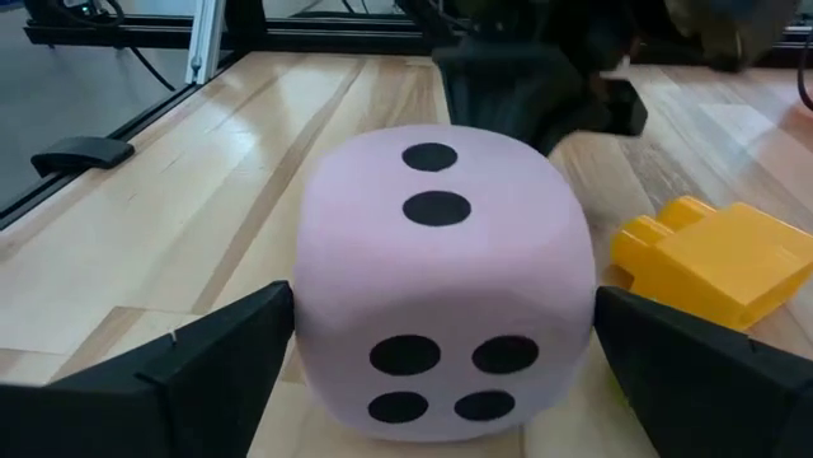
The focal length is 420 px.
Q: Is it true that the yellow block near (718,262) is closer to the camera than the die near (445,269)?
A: no
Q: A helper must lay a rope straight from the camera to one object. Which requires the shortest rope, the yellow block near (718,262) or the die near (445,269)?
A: the die
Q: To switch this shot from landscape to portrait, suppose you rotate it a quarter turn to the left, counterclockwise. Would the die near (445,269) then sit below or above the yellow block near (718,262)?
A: below
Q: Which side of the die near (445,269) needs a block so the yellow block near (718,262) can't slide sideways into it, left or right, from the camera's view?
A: right
